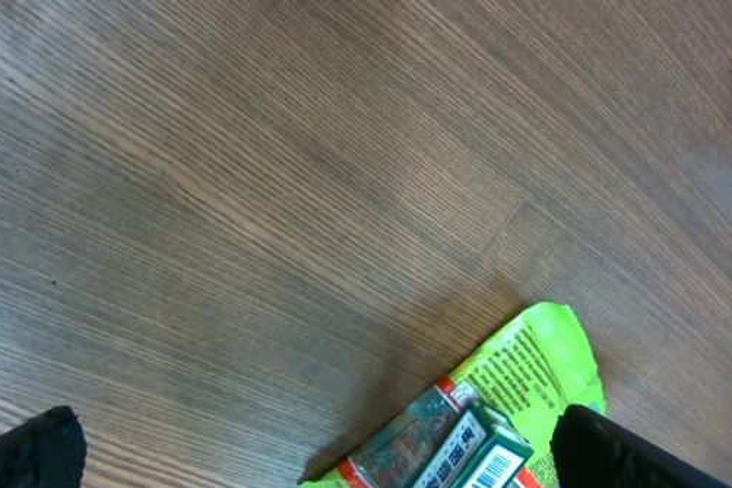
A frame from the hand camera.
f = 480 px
- In this photo, which way must the box at pixel (466, 460) travel vertically to reach the green packet at pixel (532, 364): up or down?
= up
- Relative to the box at pixel (466, 460), is the gripper positioned on the left or the right in this image?
= left
- Which way must the green packet at pixel (532, 364) move to be centred horizontally in the photo, right or left?
= left
